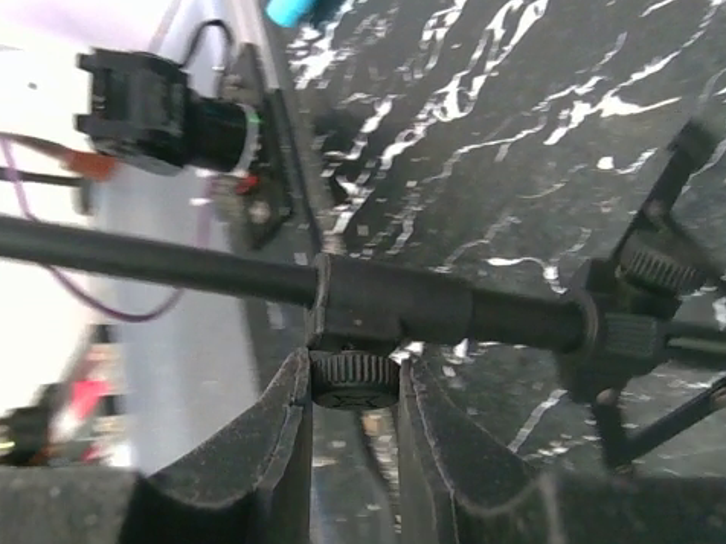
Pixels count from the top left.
- the depth at point 455,377 (cm)? Digits only.
= 34
- i need the depth for point 66,31
Use cm. Digits only.
= 76
- How much depth separates point 525,447 from point 87,96 (cm)? Digits only.
= 14
- What's the depth of point 508,352 in this frame (cm)? Digits only.
= 31
